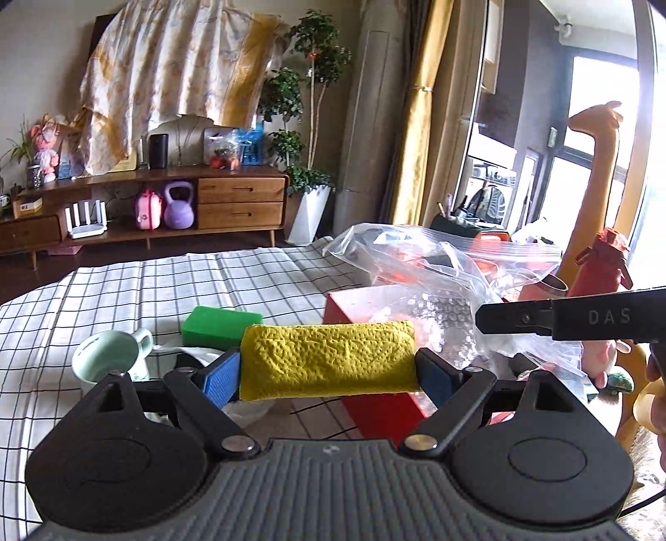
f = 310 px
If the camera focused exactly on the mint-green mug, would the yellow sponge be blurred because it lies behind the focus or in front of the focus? In front of the focus
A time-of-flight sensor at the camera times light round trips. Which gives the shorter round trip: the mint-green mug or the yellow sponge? The yellow sponge
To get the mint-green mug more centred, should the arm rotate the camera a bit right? No
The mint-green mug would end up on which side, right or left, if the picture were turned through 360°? Left
